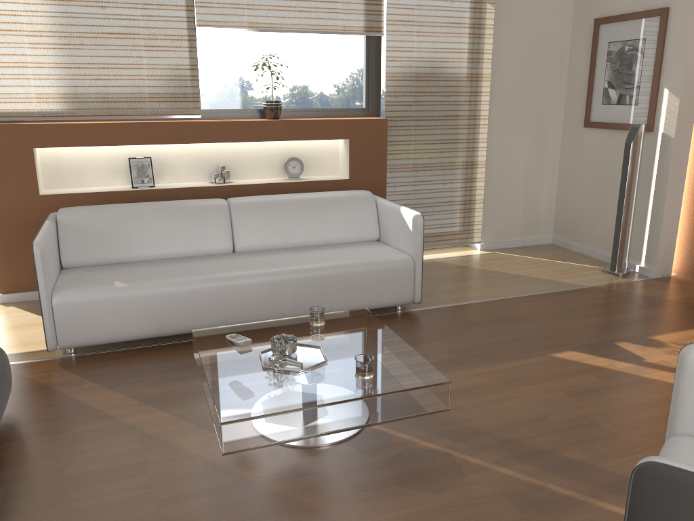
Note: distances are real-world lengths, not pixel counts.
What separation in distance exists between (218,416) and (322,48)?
11.6ft

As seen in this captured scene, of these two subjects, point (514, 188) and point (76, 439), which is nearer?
point (76, 439)

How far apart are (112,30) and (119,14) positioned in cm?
11

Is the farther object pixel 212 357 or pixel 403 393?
pixel 212 357

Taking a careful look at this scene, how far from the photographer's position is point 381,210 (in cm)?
429

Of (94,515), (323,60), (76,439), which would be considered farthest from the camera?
(323,60)

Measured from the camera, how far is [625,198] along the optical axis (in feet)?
15.1

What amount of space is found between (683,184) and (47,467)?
179 inches

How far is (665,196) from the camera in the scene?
14.9ft

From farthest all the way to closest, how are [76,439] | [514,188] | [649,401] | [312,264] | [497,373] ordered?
[514,188], [312,264], [497,373], [649,401], [76,439]

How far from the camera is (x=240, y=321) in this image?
354 centimetres

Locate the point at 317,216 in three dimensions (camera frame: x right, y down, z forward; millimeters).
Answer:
(-205, -309, 4183)

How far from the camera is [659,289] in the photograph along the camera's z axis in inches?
174

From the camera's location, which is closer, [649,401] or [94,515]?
[94,515]

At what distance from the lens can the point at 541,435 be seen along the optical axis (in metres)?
2.54

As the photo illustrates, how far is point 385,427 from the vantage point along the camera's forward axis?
2.59 metres

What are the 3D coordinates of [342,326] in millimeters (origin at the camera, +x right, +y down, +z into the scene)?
(-21, 321, 2918)

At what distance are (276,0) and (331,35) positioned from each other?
0.61 metres

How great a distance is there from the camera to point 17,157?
3.98 m

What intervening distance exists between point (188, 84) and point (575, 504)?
3.61 metres

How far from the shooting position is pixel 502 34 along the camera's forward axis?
5.08 m

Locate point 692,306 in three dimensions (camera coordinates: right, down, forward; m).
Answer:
(2.34, 0.31, 4.06)

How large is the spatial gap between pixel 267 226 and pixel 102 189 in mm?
1268
